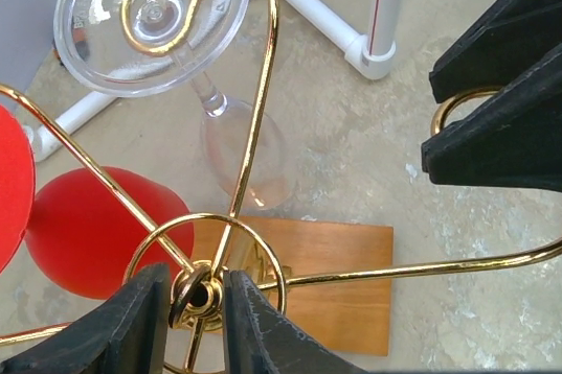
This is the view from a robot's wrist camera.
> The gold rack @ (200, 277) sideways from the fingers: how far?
0.1 inches to the right
